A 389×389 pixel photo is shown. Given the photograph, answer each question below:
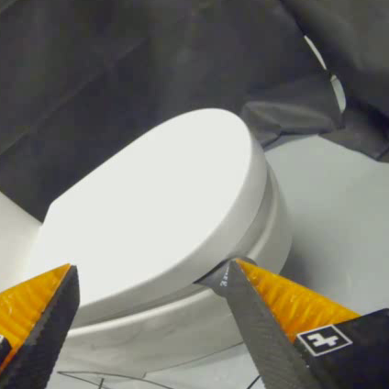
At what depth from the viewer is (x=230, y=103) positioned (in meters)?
1.03

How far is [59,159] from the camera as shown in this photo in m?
1.00

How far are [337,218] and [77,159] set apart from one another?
0.89m

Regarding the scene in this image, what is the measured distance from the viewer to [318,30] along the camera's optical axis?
0.62 m

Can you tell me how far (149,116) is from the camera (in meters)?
0.99

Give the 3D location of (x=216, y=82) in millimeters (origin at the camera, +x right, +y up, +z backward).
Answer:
(87, 444, -961)

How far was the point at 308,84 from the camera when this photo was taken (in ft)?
3.18

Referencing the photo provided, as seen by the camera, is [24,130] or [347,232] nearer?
[347,232]

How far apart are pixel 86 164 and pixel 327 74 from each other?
98.9cm

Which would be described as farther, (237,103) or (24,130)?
(237,103)

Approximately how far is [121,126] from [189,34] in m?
0.44

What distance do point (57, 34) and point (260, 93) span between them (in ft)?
2.45

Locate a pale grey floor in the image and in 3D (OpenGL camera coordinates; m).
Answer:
(385, 231), at (0.457, -0.120, -0.590)

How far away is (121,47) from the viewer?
31.53 inches

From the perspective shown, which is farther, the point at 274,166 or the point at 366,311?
the point at 274,166

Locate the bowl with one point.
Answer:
(147,335)

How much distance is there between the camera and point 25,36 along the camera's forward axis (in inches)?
26.18

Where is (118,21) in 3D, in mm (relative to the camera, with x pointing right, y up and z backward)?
(-221, 605, -739)

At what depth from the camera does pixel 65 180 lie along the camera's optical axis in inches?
42.10
